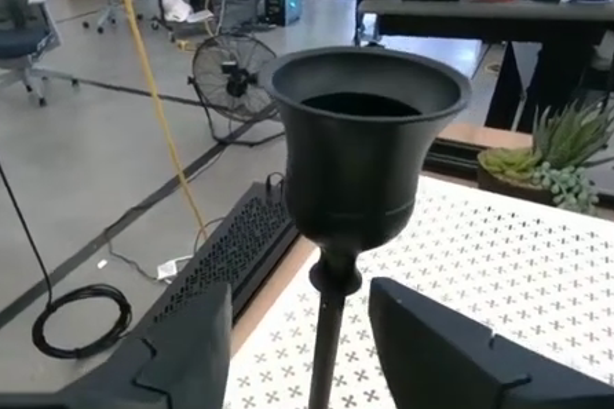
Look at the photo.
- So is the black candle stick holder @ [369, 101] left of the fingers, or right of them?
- right
